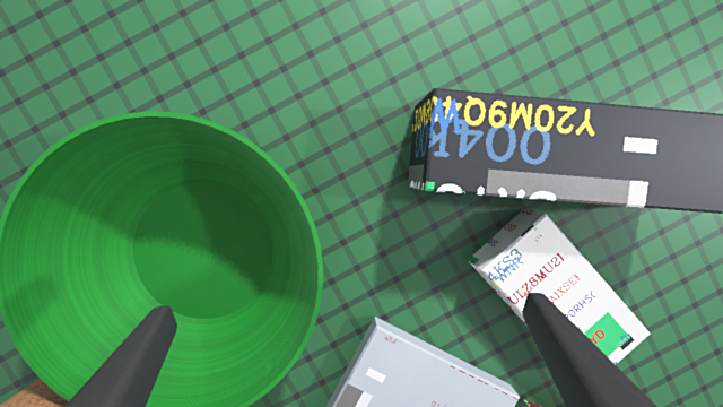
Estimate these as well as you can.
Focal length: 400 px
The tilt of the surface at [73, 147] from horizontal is 77°.
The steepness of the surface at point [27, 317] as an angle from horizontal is 74°.
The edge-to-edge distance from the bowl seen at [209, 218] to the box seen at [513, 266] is 61 mm.
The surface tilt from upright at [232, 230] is 90°.
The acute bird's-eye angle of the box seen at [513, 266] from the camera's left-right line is 47°.
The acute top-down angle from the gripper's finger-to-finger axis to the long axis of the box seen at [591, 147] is 6°.
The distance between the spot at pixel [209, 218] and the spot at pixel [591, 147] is 138 mm.
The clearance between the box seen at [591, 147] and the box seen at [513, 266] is 5 mm.
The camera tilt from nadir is 5°.
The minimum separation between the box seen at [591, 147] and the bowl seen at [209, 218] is 36 mm.
